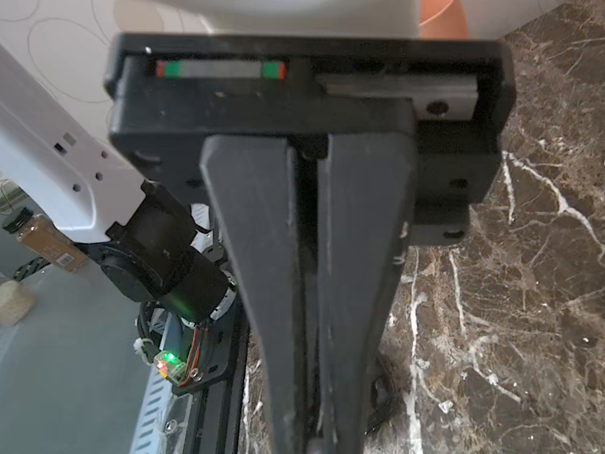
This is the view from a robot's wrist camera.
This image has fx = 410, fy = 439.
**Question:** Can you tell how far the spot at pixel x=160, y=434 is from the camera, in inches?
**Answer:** 16.7 in.

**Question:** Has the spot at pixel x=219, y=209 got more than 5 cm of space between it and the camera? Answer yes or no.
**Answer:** Yes.

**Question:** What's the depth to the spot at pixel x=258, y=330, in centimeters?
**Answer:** 9.6 cm.

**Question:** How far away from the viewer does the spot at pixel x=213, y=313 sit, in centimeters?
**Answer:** 48.5 cm.

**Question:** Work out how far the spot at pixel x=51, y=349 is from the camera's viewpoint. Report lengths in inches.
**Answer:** 26.3 in.

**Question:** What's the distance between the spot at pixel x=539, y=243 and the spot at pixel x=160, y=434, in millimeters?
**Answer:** 392 mm.

